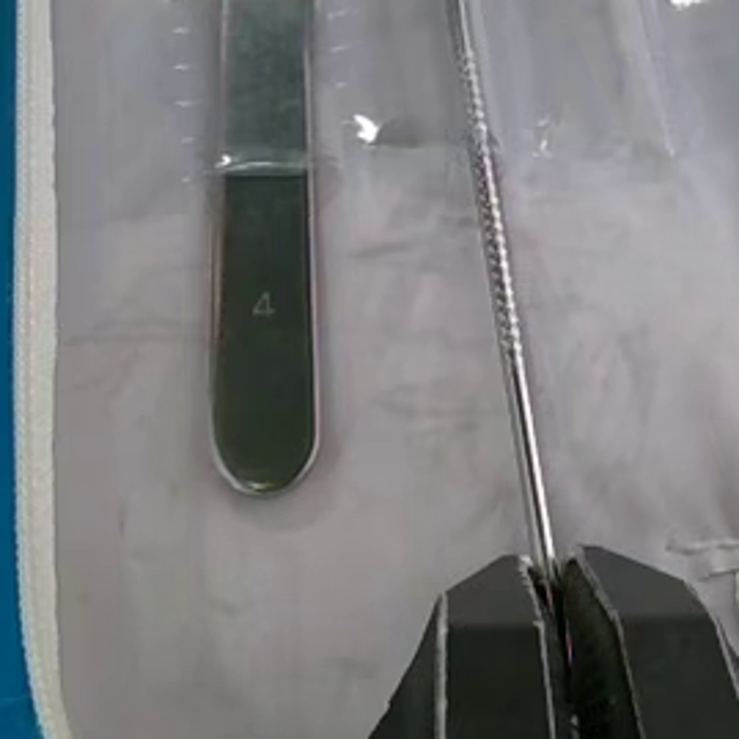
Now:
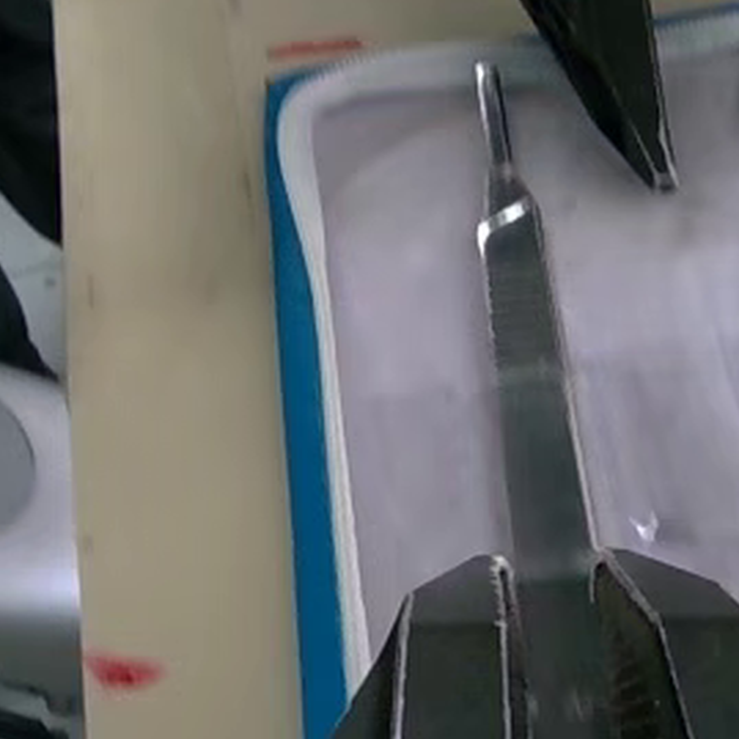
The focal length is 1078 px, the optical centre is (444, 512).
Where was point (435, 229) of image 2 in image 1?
out of view
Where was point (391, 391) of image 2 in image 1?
out of view
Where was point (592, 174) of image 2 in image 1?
out of view
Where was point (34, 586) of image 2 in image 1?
out of view
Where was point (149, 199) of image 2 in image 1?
out of view
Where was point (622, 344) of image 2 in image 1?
out of view
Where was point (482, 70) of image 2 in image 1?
out of view
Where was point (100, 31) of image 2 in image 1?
out of view
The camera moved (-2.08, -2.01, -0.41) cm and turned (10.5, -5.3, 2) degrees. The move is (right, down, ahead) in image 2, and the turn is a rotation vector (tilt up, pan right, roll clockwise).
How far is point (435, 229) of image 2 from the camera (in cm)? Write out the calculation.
In image 1: out of view, so can't triangulate
Estimated depth ≈ 14.4 cm
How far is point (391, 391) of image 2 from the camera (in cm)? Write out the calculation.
In image 1: out of view, so can't triangulate
Estimated depth ≈ 13.2 cm
